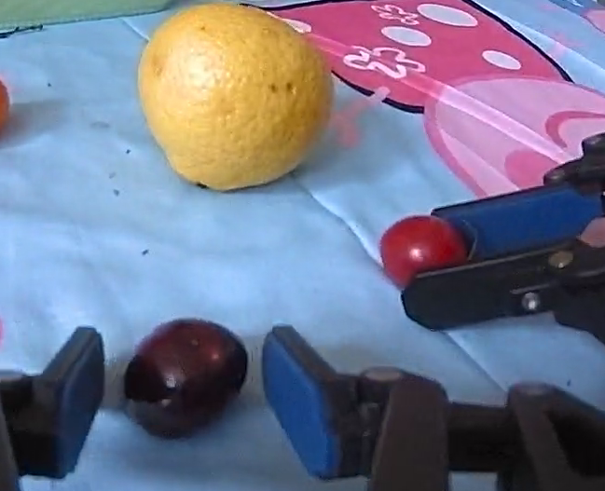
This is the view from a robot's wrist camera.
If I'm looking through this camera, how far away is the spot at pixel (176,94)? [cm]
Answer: 20.7
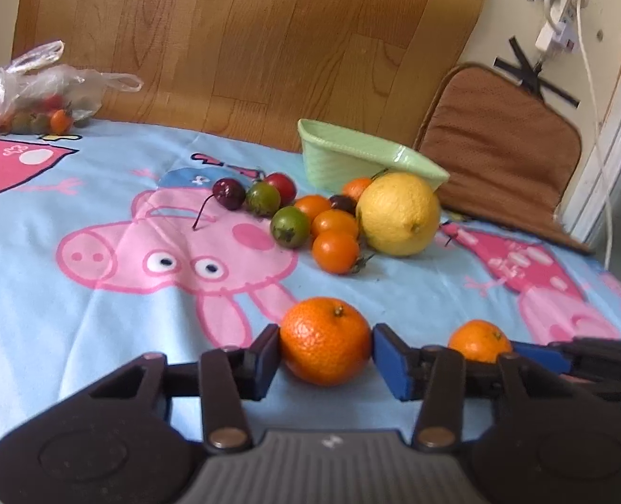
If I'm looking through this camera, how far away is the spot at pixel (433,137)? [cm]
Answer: 53.5
